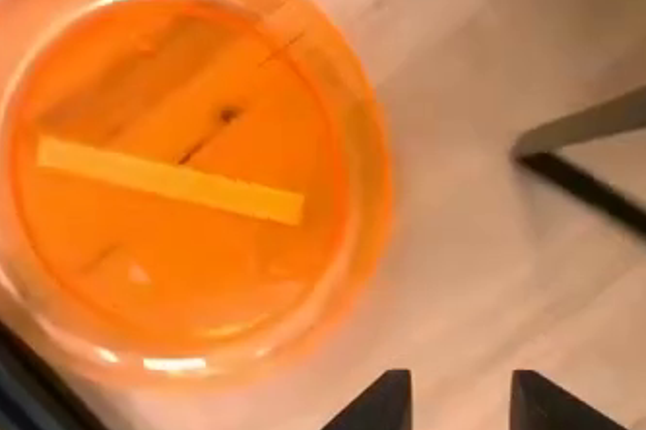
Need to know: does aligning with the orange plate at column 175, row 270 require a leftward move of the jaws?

yep

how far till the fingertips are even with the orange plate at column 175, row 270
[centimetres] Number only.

13.1

